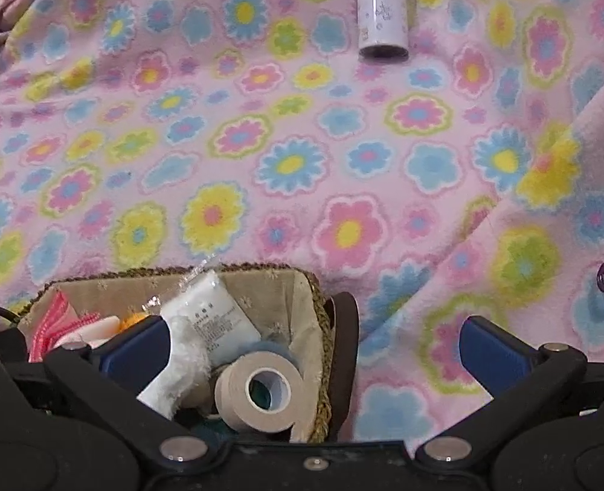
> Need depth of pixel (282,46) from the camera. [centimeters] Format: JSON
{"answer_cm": 54.8}
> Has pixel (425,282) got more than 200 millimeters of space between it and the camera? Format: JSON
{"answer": true}
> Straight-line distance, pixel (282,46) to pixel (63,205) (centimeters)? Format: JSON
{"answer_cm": 33.8}
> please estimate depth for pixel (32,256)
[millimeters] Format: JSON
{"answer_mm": 369}
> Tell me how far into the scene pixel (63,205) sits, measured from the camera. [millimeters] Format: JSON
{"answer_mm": 406}
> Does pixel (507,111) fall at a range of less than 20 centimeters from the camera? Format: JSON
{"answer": false}
